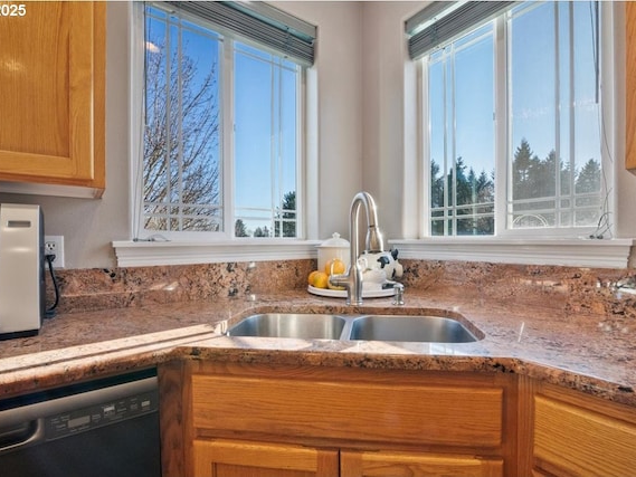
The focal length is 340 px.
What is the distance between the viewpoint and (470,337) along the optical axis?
3.47 feet

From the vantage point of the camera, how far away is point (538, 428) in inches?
27.0

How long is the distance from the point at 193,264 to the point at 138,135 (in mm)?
570

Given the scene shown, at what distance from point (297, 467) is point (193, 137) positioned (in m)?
1.38

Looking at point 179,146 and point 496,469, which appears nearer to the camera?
point 496,469

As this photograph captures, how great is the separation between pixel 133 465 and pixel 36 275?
57 centimetres

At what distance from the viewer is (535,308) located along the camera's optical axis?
1194 millimetres

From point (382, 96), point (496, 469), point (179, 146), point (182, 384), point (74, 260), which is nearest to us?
point (496, 469)

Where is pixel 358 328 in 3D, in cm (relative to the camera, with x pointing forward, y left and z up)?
(128, -16, -35)

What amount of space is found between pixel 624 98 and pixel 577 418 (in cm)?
104

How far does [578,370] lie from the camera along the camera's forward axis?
634 millimetres

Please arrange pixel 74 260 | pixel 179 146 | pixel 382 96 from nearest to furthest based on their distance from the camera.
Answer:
pixel 74 260
pixel 179 146
pixel 382 96

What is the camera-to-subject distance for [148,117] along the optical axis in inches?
57.7

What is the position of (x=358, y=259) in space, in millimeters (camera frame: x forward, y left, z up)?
(1470, -180, -93)

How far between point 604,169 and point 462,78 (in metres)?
0.83

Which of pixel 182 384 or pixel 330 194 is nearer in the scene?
pixel 182 384

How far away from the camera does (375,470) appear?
0.78 meters

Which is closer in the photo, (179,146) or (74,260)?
(74,260)

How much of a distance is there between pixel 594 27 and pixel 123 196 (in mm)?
1864

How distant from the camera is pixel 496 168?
150cm

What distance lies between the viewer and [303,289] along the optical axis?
1723 millimetres

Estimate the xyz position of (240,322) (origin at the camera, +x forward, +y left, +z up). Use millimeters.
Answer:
(1239, 278, -306)

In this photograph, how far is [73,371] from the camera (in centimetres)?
70
